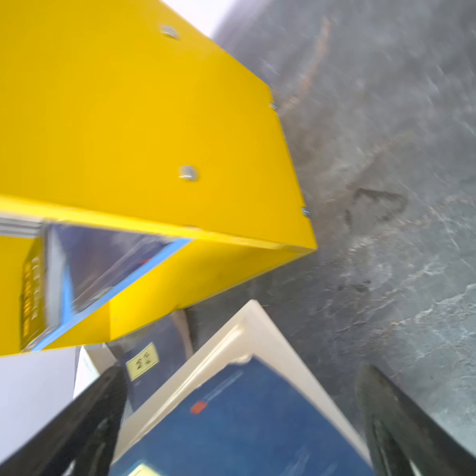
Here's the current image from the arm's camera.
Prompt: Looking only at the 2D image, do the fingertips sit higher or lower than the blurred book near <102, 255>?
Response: lower

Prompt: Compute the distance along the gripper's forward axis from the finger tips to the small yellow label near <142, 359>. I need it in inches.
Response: approximately 9.6 inches

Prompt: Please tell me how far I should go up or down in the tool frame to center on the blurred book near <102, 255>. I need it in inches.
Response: 1.2 inches down

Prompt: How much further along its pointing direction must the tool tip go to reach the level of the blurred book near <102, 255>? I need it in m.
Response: approximately 0.128 metres

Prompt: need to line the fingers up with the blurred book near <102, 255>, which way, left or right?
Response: left

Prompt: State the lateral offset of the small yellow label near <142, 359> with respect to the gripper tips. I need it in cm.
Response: 15.8 centimetres to the left

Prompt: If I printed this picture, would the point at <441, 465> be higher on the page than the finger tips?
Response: no

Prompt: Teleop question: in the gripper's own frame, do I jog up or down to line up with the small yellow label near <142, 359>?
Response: down

